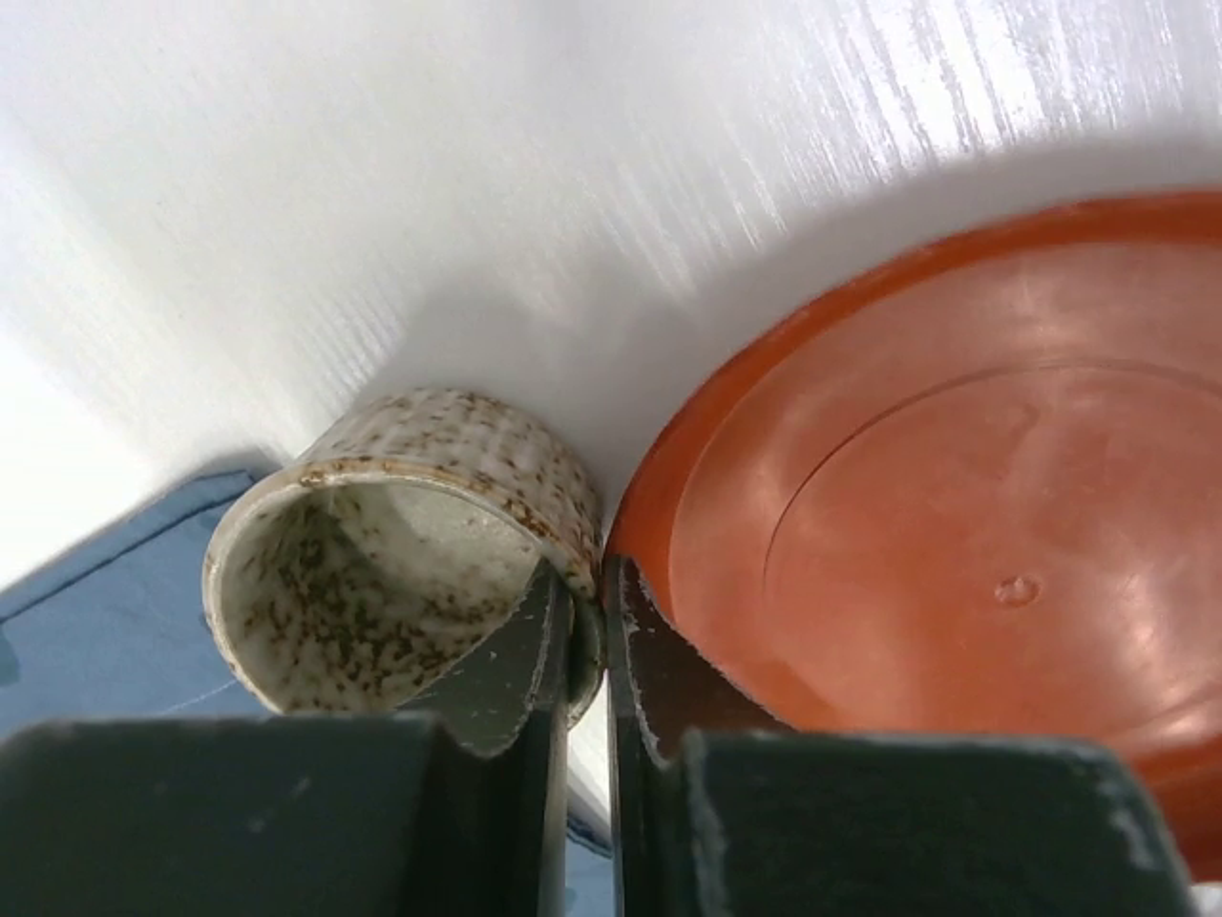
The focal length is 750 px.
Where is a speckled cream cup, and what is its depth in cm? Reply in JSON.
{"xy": [379, 554], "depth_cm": 16.4}
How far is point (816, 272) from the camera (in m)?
0.127
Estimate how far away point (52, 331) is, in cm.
15.6
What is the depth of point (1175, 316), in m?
0.119
